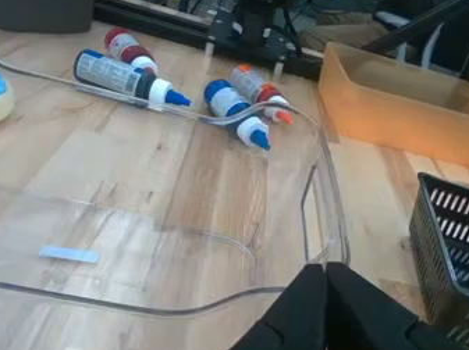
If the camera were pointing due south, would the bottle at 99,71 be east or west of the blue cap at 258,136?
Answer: east
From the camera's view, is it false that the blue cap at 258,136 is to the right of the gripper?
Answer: yes
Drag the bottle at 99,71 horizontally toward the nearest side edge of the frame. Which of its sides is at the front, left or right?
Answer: left
